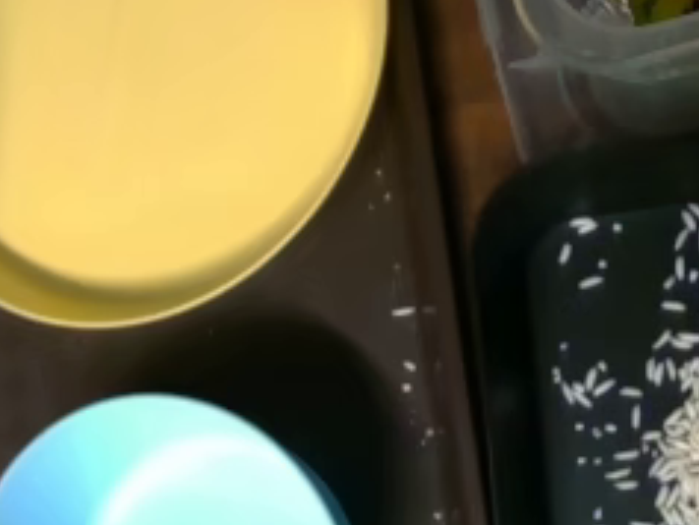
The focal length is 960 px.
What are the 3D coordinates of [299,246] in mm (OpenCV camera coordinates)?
(-16, -5, 303)

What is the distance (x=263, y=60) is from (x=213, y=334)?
0.090 metres

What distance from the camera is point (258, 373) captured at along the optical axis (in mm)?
301

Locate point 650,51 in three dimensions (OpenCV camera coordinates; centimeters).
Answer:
(5.7, -3.9, 18.2)

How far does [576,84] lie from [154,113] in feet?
0.456

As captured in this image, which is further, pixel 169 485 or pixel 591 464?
pixel 169 485

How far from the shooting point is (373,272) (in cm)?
29.4

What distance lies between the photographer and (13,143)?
0.340 meters

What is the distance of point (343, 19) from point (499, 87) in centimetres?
5.4

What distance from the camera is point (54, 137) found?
0.335 meters

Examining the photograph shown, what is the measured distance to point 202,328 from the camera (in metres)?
0.310

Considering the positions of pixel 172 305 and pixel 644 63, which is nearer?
pixel 644 63

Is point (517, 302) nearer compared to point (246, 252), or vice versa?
point (517, 302)

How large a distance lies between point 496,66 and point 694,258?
81 millimetres

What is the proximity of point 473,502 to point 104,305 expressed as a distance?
0.136 meters

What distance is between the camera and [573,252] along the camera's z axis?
0.915ft

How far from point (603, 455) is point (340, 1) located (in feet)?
0.523

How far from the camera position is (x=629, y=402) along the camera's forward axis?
268mm

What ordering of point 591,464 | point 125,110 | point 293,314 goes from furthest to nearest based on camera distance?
point 125,110
point 293,314
point 591,464

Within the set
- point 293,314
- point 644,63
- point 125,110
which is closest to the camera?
point 644,63

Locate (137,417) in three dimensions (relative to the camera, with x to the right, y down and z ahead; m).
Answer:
(-0.062, 0.045, 0.278)

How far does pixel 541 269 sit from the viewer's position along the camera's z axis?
0.922 ft

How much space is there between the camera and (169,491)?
301 millimetres
